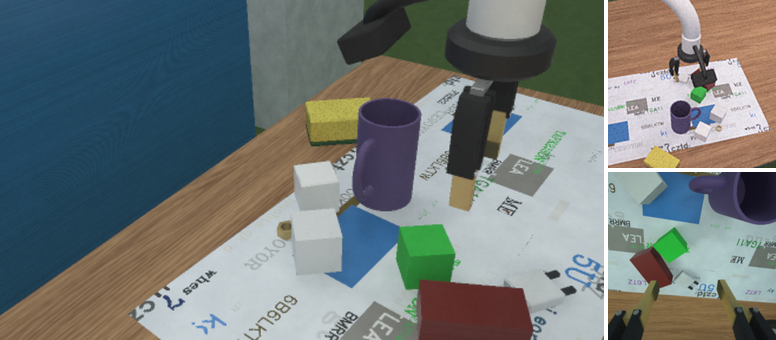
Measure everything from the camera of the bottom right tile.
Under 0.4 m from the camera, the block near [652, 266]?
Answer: Yes
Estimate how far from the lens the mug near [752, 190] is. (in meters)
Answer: 0.159 m, roughly.
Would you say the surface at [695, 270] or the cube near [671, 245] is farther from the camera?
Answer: The surface at [695, 270] is the farther one.
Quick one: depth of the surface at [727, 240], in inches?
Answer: The camera is 8.8 in from the surface at [727, 240].
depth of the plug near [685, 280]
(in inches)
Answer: The depth is 9.8 in.
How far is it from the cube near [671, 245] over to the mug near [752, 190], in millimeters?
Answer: Around 156 mm, point to point.
